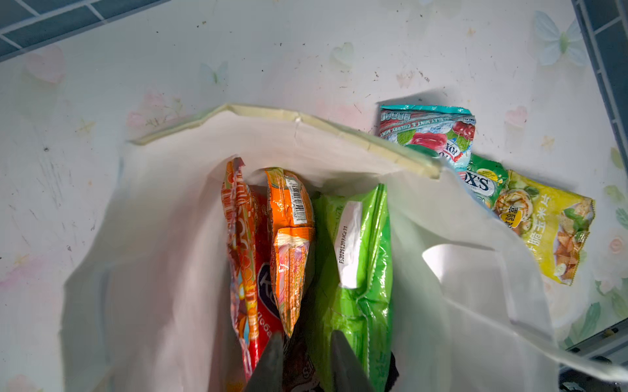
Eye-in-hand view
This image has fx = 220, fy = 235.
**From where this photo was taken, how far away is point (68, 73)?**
Approximately 309 mm

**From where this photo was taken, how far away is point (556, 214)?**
Approximately 324 mm

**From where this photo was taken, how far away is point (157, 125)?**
Approximately 317 mm

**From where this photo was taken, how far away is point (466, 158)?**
Approximately 292 mm

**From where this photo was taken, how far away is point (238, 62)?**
Approximately 322 mm

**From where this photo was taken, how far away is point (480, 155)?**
Approximately 347 mm

